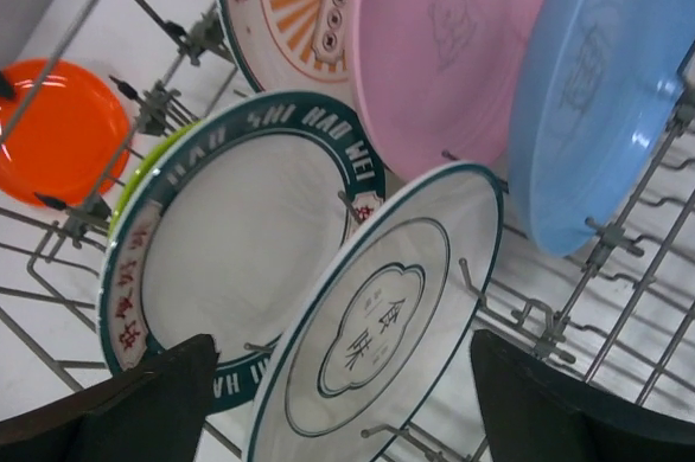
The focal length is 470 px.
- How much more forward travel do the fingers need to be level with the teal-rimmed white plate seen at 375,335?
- About 50 millimeters.
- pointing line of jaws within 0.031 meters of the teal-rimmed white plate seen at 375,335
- No.
